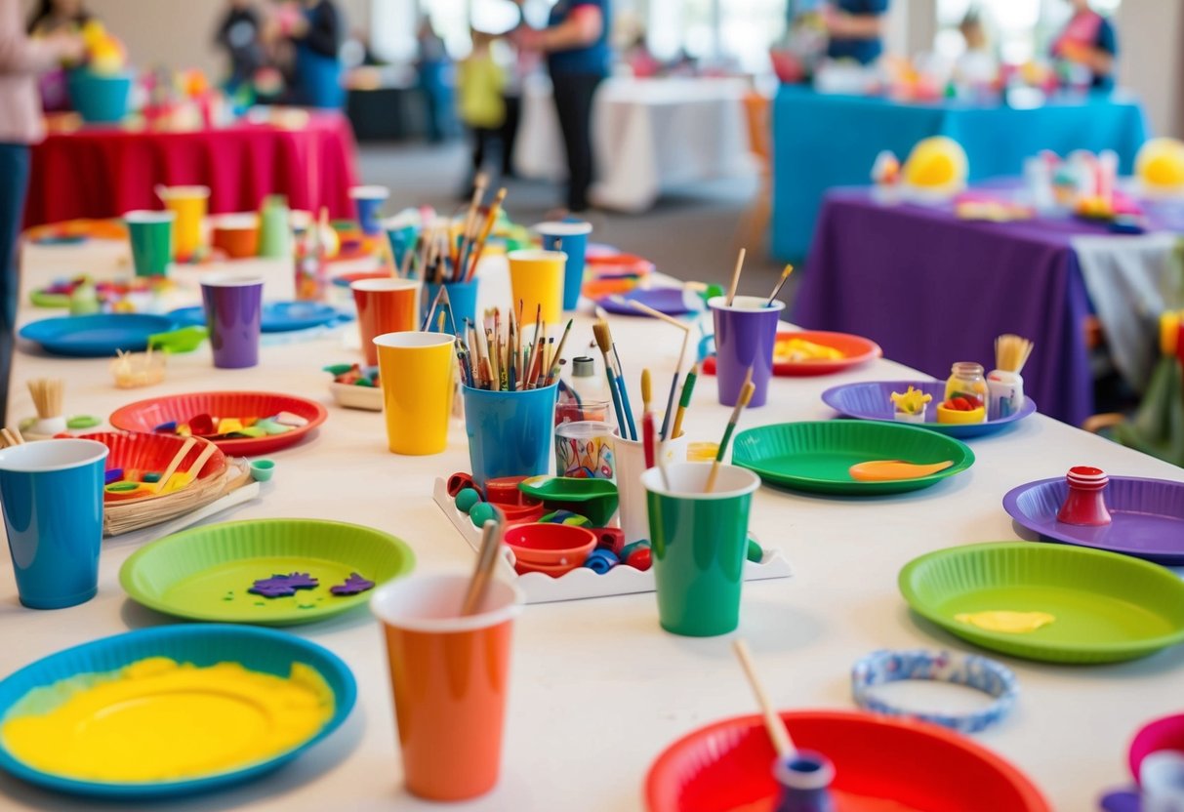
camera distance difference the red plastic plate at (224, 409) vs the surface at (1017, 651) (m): 0.6
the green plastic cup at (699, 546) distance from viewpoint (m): 1.3
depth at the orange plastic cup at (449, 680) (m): 1.2
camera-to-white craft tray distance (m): 1.4
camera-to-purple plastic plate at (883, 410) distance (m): 2.0
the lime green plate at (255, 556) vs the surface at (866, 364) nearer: lime green plate at (255, 556)
